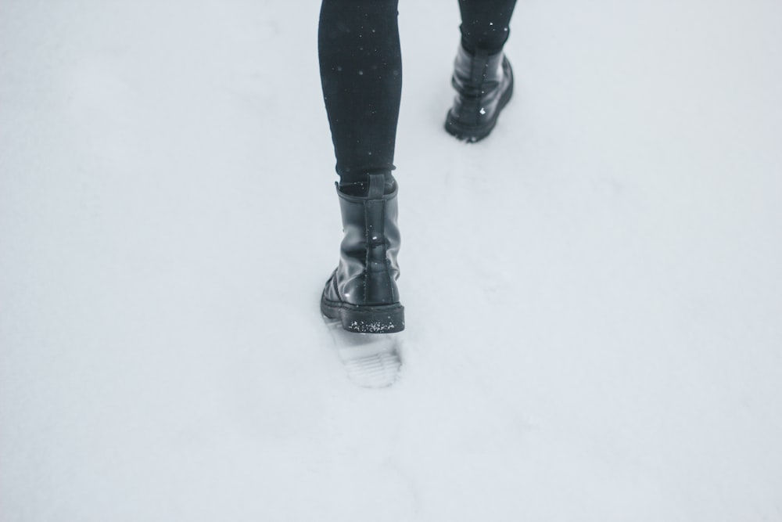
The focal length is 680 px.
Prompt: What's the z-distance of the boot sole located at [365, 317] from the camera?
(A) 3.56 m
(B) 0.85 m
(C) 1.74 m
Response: B

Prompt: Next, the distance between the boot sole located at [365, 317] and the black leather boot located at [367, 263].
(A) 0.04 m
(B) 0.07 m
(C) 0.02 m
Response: B

